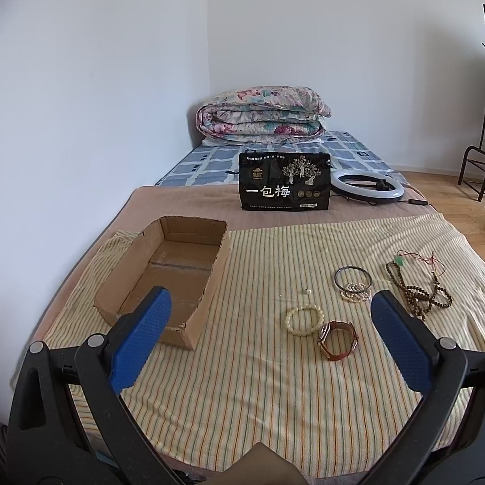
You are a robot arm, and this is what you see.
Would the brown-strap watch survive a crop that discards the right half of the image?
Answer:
no
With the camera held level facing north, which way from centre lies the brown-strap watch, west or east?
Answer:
east
